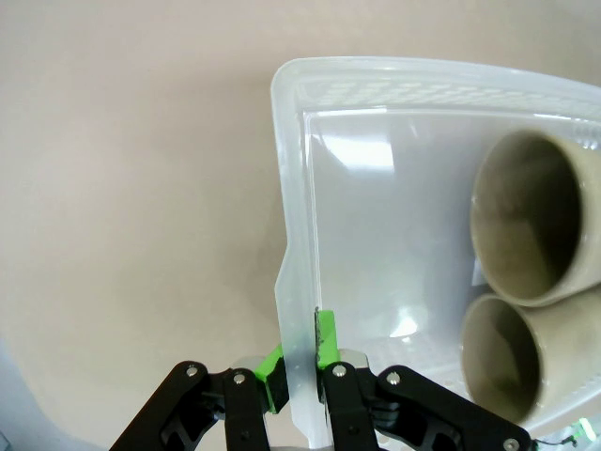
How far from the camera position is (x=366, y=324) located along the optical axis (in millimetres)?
226

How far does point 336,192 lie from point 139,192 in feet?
0.43

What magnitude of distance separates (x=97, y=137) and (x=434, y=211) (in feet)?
0.74

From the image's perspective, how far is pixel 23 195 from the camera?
8.48 inches

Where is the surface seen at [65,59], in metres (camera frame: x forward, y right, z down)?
(0.178, -0.167, -0.121)

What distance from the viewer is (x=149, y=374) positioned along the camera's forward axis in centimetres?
26.7

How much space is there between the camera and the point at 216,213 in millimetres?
214

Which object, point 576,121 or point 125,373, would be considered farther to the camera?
point 125,373

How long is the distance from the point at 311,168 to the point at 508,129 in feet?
0.42

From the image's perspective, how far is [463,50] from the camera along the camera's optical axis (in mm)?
171

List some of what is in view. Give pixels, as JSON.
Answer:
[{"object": "basket", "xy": [293, 187]}]

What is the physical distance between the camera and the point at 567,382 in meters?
0.13

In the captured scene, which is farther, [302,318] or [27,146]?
[27,146]

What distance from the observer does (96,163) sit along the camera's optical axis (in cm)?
20.5

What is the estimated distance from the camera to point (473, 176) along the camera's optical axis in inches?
7.48

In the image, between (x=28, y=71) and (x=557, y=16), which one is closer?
(x=557, y=16)

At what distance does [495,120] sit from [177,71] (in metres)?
0.20

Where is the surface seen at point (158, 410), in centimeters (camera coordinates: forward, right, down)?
(8.0, -3.9, 5.0)
